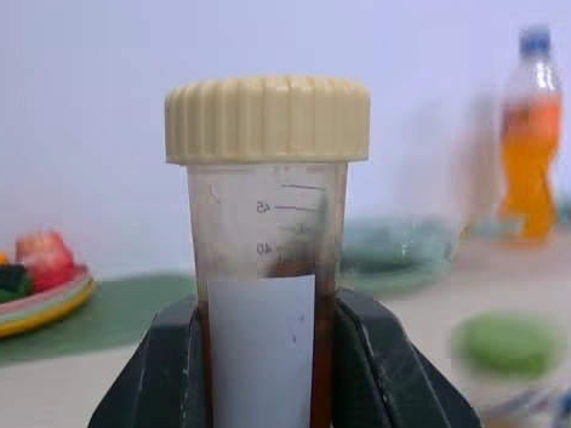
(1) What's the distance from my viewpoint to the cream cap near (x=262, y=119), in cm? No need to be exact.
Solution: Its depth is about 7 centimetres.
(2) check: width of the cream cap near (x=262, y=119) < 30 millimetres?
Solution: yes
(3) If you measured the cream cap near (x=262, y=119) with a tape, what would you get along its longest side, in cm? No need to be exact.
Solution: About 3 centimetres.
